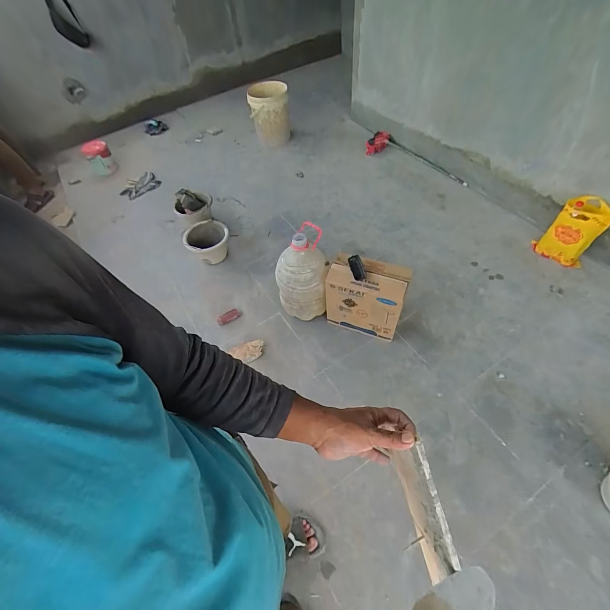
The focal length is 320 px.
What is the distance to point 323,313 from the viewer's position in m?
1.569

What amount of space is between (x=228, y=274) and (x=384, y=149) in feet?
4.856

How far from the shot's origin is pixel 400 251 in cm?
188.0

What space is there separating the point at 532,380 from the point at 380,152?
180.2 cm

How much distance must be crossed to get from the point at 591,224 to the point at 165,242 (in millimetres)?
2372

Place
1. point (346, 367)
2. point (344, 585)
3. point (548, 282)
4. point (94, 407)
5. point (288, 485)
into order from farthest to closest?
1. point (548, 282)
2. point (346, 367)
3. point (288, 485)
4. point (344, 585)
5. point (94, 407)

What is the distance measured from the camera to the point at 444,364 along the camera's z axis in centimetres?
145.4

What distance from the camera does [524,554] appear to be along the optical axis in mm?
1055

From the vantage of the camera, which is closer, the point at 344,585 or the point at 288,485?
the point at 344,585

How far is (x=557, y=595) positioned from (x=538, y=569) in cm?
7.2

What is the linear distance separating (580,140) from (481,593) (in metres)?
1.938

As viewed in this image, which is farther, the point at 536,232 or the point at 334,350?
the point at 536,232

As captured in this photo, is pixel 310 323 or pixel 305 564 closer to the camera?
pixel 305 564

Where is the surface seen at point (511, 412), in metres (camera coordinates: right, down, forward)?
(0.837, 0.437, 1.299)

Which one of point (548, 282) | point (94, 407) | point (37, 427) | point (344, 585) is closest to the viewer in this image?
point (37, 427)

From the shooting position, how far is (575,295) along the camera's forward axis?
1623 mm

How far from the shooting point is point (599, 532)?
1059 mm

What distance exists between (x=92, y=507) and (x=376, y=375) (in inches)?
54.04

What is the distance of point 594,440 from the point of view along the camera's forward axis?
1252mm

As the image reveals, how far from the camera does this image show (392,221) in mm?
2063

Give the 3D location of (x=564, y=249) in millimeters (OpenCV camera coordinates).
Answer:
(1346, -291, 1663)

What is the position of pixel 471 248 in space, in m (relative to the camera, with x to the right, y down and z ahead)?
(0.938, -0.321, 1.808)

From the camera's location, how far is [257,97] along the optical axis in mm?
2305
